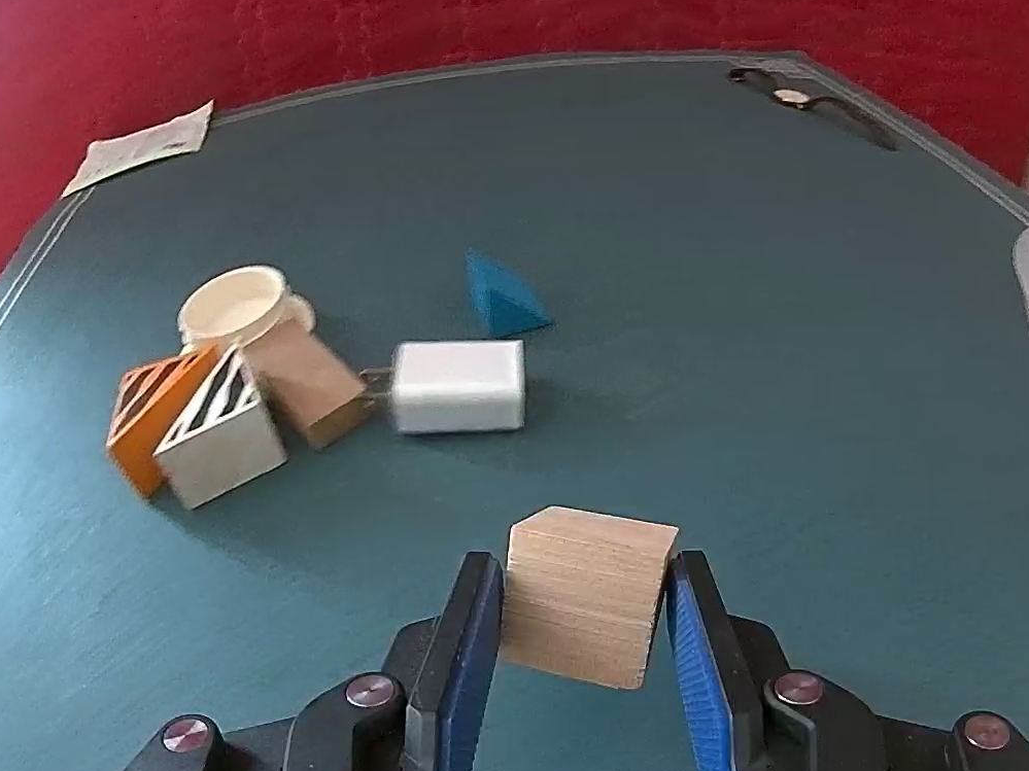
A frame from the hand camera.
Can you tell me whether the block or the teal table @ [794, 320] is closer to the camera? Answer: block
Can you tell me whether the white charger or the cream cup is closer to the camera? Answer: white charger
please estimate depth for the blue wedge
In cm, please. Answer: 24.5
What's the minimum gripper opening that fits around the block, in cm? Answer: 3.0
